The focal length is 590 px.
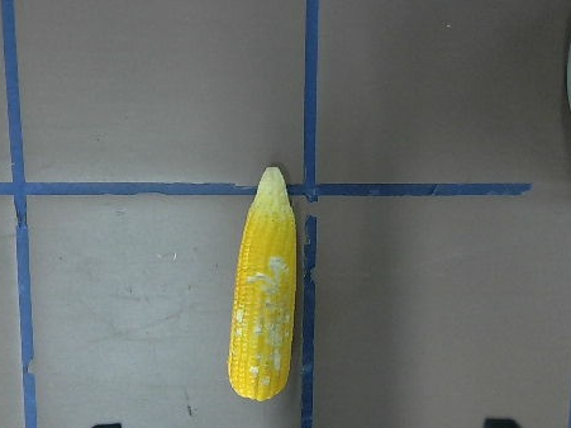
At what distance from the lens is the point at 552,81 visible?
49.2 centimetres

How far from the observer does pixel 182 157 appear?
1.562 feet

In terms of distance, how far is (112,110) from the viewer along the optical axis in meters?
0.466

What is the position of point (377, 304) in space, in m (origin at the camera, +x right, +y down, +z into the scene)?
(0.079, 0.078, 0.506)

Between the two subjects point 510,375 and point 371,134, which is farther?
point 510,375

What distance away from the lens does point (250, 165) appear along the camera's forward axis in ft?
1.580

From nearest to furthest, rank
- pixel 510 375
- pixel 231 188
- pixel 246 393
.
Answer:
1. pixel 246 393
2. pixel 231 188
3. pixel 510 375

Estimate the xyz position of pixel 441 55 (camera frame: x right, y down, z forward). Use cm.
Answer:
(12.5, -12.7, 48.2)

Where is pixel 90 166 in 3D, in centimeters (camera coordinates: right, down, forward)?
(-15.9, -3.9, 47.1)

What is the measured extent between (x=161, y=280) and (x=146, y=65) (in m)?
0.176

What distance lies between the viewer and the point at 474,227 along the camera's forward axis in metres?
0.503

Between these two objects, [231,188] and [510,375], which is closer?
[231,188]

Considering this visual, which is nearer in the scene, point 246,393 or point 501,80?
point 246,393

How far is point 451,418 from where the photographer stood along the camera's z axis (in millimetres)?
525

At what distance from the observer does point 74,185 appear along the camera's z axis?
471 mm

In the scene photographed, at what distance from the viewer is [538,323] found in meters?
0.519

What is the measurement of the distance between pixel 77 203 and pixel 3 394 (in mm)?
181

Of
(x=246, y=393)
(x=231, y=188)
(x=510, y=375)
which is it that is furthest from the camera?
(x=510, y=375)

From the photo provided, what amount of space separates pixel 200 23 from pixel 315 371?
0.306m

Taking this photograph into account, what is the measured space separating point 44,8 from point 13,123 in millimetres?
94

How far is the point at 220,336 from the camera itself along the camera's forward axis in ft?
1.638

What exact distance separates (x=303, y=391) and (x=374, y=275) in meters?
0.120

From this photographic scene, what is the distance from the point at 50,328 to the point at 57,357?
2.6cm
